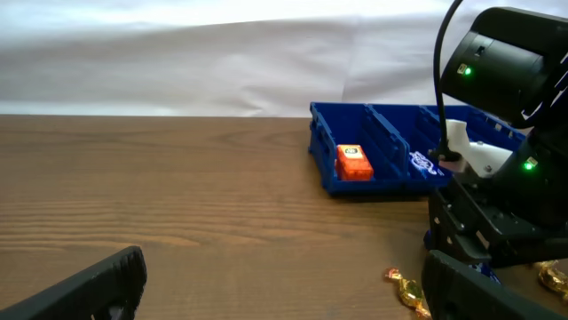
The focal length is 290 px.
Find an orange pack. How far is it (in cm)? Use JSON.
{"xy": [353, 168], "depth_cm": 39.0}
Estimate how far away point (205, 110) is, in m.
0.609
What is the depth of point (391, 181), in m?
0.385
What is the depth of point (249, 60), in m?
0.559
